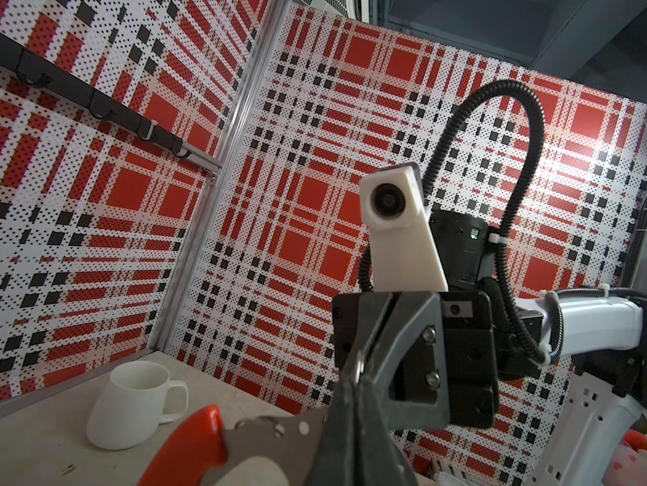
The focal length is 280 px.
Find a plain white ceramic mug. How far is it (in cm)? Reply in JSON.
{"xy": [127, 416], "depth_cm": 41.3}
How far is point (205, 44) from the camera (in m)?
0.588
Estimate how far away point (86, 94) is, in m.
0.384
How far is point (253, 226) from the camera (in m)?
0.744
